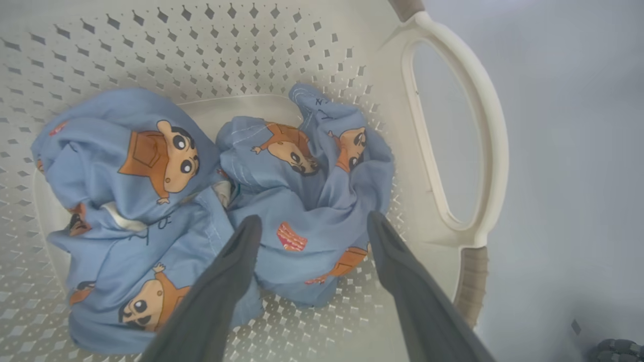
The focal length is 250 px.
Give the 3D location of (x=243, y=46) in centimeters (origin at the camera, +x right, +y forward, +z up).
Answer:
(-5.0, 15.7, 9.6)

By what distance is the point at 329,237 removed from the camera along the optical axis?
137 millimetres

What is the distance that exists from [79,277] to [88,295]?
0.02 metres

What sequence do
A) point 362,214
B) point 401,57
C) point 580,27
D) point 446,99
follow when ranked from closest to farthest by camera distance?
1. point 401,57
2. point 362,214
3. point 446,99
4. point 580,27

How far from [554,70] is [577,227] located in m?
0.21

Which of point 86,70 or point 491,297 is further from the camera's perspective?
point 491,297

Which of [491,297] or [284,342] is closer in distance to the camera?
[284,342]

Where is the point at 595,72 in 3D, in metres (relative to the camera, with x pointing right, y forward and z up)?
(0.402, 0.339, 0.181)

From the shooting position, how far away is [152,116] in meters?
0.14

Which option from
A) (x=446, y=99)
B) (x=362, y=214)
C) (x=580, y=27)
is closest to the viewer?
(x=362, y=214)

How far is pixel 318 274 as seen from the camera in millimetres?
152

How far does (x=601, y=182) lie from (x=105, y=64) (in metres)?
0.56

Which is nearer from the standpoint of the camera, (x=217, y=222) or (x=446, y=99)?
(x=217, y=222)

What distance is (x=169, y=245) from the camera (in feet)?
0.49

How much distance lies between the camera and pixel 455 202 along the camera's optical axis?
0.907 ft

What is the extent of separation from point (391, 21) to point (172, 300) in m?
0.20

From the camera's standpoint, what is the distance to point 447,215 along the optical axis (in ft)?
0.43

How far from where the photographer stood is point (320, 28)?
0.14 metres

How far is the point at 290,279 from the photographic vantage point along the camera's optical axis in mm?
154

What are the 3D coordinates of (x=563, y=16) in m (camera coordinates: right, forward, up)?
(0.342, 0.327, 0.253)

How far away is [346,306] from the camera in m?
0.17

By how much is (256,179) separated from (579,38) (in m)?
0.50

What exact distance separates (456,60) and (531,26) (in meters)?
0.34
